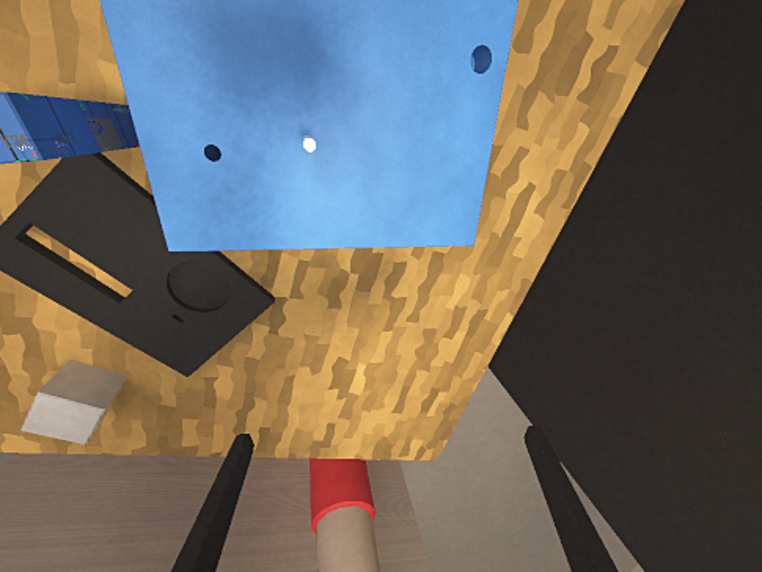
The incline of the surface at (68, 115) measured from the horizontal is 90 degrees.
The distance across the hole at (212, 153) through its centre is 9 mm.
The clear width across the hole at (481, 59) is 13 mm.
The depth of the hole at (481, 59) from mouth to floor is 22 mm.
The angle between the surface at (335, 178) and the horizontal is 0 degrees.
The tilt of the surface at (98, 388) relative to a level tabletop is 90 degrees.
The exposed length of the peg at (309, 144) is 53 mm.
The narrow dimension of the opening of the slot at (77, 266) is 16 mm.
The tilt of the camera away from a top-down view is 27 degrees.
